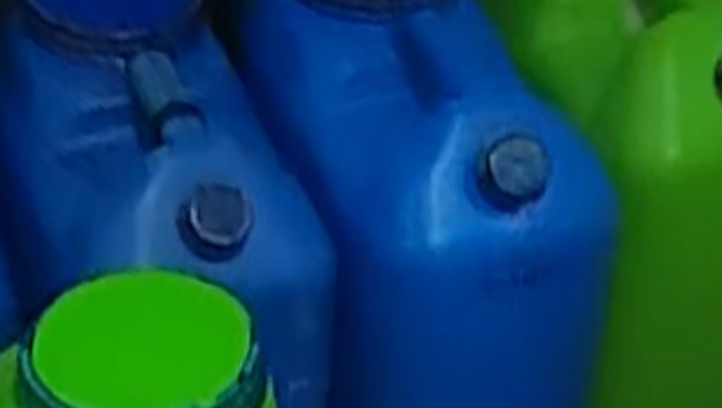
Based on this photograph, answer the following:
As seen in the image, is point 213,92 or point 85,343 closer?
point 85,343

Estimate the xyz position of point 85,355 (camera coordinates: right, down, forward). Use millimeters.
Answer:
(-142, 78, 817)

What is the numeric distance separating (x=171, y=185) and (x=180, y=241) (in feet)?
0.11

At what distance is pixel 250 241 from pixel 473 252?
0.14 meters

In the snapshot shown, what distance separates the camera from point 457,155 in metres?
0.97

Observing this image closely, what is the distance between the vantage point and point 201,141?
94.5 centimetres

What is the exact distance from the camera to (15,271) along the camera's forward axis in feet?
3.29

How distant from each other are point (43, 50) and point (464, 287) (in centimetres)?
32.9

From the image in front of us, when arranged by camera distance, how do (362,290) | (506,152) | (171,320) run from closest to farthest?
(171,320)
(506,152)
(362,290)

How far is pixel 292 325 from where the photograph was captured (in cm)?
96.8

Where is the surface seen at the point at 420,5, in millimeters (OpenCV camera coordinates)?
(39, -130, 1039)

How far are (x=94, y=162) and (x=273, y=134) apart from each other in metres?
0.14

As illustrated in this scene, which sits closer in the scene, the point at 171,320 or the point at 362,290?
the point at 171,320

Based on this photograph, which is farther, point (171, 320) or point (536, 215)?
point (536, 215)

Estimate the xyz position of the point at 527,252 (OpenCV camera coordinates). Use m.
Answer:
(0.102, 0.030, 0.963)

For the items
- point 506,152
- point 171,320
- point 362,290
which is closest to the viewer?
point 171,320

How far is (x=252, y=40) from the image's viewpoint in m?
1.08

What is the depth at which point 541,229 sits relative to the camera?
3.110 ft

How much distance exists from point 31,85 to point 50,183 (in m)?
0.08

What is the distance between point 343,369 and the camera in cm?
107.8

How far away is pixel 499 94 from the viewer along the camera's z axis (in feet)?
3.20

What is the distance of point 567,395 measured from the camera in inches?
41.70

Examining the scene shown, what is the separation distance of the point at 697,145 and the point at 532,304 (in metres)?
0.18
